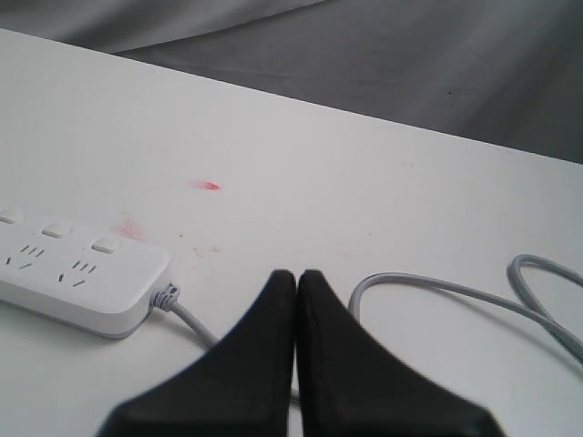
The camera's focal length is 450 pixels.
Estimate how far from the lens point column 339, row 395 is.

Depth: 6.0 centimeters.

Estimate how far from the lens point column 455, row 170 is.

Depth: 57.5 centimeters.

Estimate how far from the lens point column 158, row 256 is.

Depth: 33.4 centimeters.

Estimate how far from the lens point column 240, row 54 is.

Depth: 122.7 centimeters.

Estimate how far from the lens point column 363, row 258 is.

Depth: 41.5 centimeters.

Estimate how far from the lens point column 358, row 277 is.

Depth: 39.4 centimeters.

